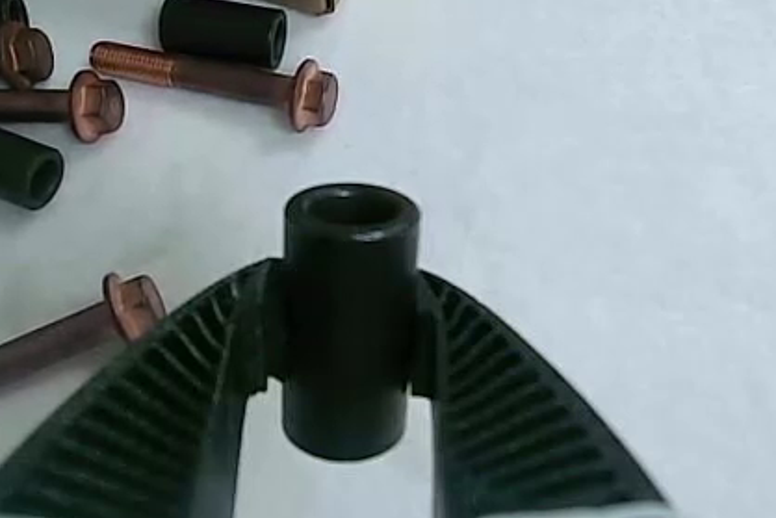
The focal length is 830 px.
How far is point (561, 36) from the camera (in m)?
0.253
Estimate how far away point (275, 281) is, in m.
0.136
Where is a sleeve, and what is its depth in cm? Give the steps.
Pixel: (351, 229)
Edges: (346, 461), (355, 185)
Size in the image = sqrt((355 - 346)^2 + (461 - 185)^2) = 276 px
Actual size ≈ 4.6 cm
Depth = focal length * actual size / size in the image = 830 * 4.6 / 276 = 13.8 cm
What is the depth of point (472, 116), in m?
0.242
